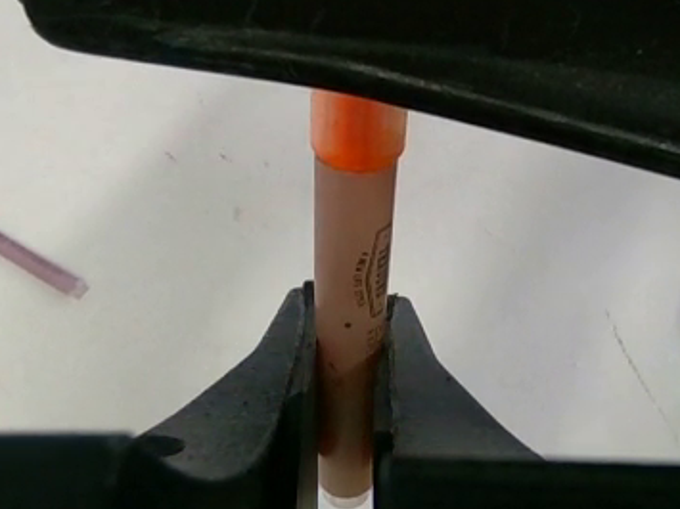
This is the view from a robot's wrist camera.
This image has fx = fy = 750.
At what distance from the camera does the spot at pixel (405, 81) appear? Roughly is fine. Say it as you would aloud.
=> seven centimetres
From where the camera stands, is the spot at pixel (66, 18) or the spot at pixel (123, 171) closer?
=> the spot at pixel (66, 18)
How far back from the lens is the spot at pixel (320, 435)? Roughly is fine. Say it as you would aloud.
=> eight centimetres
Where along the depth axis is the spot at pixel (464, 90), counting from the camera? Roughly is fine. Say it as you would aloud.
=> seven centimetres
